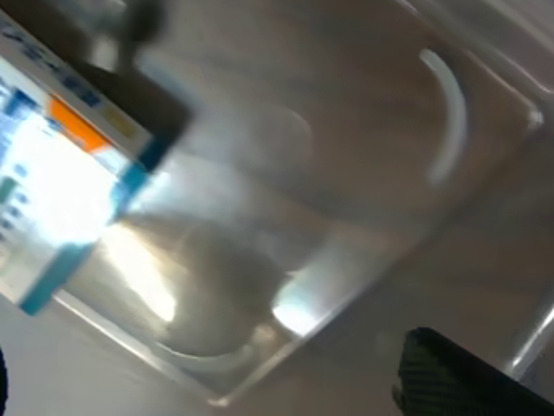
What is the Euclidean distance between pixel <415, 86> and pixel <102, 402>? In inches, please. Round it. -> 7
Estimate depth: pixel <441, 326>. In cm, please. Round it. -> 19
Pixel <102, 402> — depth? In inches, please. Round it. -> 9
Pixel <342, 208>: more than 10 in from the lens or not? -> nope
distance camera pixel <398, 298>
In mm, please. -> 185
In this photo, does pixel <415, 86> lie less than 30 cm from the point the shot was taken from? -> yep
